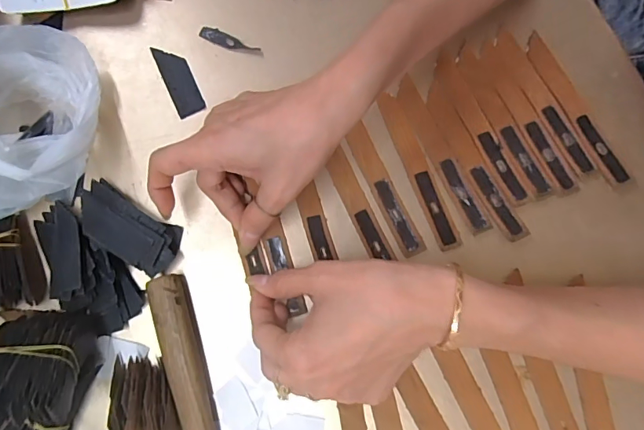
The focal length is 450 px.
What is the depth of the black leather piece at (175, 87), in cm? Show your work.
Edge pixels: (154, 48), (186, 118)
Physical size ≈ 6.2 cm
Size in the image = sqrt((186 - 154)^2 + (118 - 48)^2) = 77 px
Distance = focal length * physical size / size in the image = 450 * 6.2 / 77 = 36.2 cm
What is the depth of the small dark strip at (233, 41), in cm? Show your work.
Edge pixels: (201, 28), (258, 54)
Physical size ≈ 5.0 cm
Size in the image = sqrt((258 - 201)^2 + (54 - 28)^2) = 63 px
Distance = focal length * physical size / size in the image = 450 * 5.0 / 63 = 35.7 cm
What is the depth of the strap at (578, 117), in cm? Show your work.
Edge pixels: (528, 40), (625, 182)
Physical size ≈ 12.3 cm
Size in the image = sqrt((625 - 528)^2 + (182 - 40)^2) = 172 px
Distance = focal length * physical size / size in the image = 450 * 12.3 / 172 = 32.2 cm
